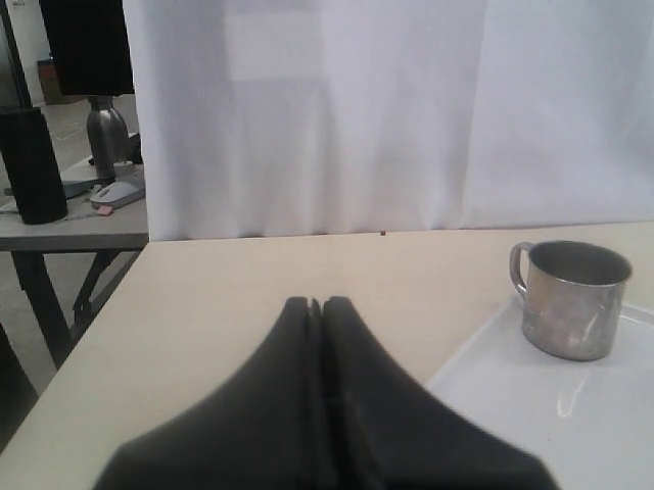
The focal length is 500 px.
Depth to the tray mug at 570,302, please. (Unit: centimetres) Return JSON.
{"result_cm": 41.7}
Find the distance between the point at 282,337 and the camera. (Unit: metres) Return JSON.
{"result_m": 0.093}
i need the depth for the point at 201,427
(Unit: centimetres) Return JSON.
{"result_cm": 6.2}
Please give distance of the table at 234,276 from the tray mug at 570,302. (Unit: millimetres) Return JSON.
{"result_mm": 357}
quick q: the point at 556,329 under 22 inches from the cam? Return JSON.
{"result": true}
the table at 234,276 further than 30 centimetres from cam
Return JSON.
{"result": true}
